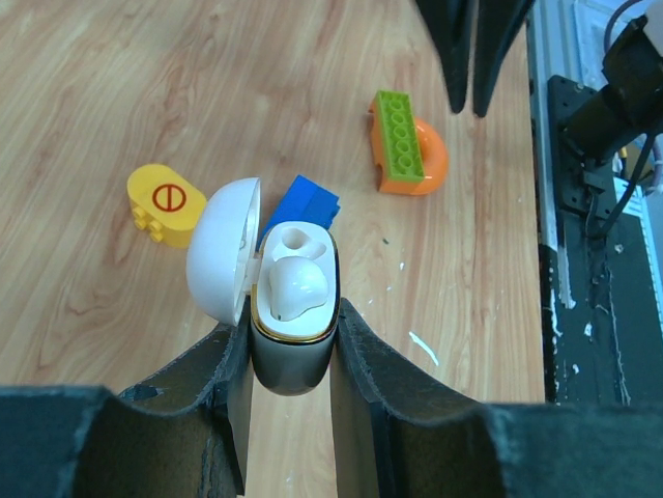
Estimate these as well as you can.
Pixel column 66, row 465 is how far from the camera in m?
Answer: 0.029m.
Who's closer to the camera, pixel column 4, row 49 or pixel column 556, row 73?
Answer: Pixel column 4, row 49.
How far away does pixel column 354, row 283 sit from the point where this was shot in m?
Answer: 0.372m.
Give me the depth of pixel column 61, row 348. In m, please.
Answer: 0.283m.
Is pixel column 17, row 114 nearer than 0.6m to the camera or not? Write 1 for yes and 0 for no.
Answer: 1
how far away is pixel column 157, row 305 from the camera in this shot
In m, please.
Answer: 0.315m.
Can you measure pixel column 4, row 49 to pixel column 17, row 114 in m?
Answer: 0.073m.
